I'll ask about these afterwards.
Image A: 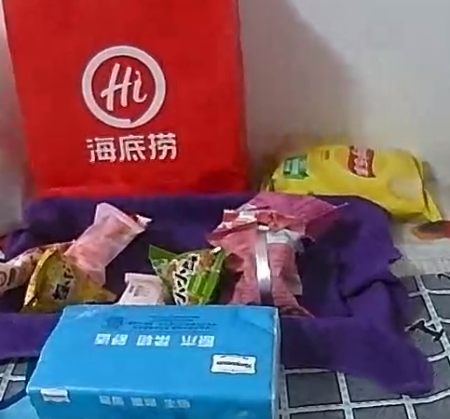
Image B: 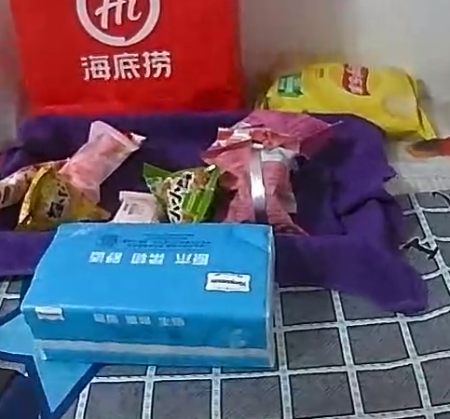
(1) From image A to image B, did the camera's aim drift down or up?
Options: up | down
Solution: down
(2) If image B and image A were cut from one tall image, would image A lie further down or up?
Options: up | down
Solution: up
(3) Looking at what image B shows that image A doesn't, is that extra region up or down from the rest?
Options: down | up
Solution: down
